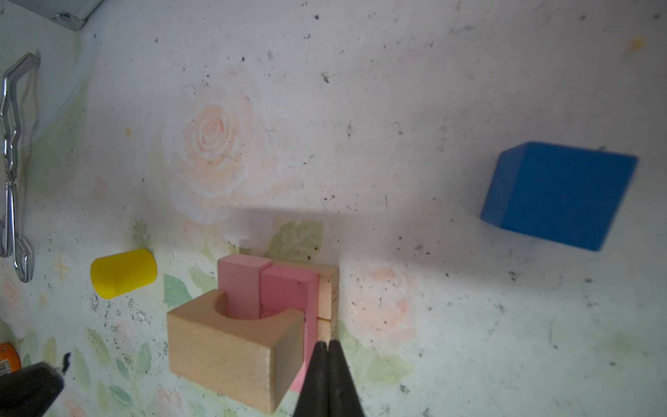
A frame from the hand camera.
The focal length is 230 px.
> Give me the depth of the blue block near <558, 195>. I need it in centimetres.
8.0 centimetres
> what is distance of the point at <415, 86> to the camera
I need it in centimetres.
11.6 centimetres
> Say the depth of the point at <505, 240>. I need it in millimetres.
111 millimetres
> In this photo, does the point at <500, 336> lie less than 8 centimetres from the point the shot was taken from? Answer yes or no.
No
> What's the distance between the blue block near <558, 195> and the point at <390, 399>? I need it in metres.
0.130 metres
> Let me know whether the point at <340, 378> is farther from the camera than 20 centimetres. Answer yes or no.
No
